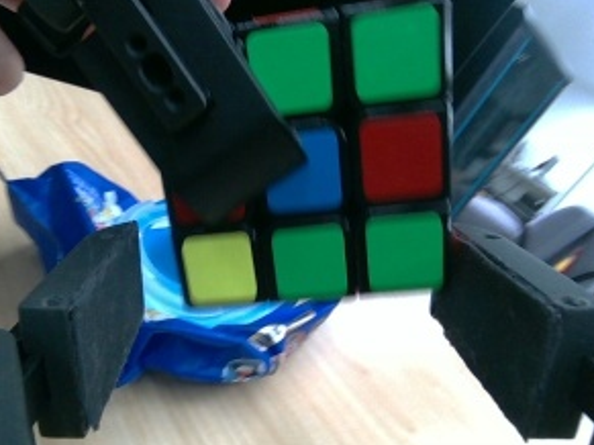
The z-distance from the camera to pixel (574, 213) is 302 centimetres.
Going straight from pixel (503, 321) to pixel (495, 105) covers 185 centimetres.
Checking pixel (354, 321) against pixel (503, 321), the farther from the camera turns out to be pixel (354, 321).
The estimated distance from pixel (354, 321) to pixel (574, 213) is 318 centimetres.
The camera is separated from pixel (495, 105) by 173 centimetres.
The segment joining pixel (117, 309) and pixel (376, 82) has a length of 6 centimetres.
